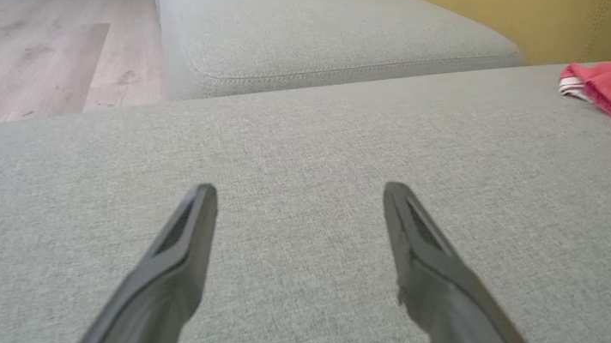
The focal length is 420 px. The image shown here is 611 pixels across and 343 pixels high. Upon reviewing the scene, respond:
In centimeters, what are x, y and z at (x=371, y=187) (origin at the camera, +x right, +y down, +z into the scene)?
(3.6, 0.9, 23.4)

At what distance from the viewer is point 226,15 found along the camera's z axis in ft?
2.27

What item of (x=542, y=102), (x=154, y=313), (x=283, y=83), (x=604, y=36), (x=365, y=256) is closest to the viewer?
(x=154, y=313)

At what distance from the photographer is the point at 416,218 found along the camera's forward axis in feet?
0.30

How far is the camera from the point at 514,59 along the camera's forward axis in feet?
2.15

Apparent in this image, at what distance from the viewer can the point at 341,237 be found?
201mm

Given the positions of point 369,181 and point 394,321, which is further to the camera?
point 369,181

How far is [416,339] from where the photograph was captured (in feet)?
0.52

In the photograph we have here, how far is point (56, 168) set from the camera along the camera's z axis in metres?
0.26

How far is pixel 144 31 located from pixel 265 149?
191.5cm

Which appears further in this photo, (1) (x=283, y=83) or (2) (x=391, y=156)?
(1) (x=283, y=83)

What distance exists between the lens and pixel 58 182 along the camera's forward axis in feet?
0.79

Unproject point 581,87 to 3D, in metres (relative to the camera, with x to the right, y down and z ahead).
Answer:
(0.237, -0.072, 0.357)

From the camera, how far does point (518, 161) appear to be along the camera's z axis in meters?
0.26

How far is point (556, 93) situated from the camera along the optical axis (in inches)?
14.29

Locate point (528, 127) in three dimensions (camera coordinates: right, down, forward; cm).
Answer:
(15.9, -3.2, 30.0)

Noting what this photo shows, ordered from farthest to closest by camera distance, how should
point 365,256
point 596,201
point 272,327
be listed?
point 596,201 > point 365,256 > point 272,327

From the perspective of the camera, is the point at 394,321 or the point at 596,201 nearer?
the point at 394,321

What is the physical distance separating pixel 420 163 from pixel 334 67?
332 millimetres

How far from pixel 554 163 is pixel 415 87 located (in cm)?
15.0

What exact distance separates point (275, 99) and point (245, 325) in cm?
23.2

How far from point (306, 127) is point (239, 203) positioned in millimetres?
99

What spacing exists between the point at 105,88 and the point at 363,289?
138.9 centimetres
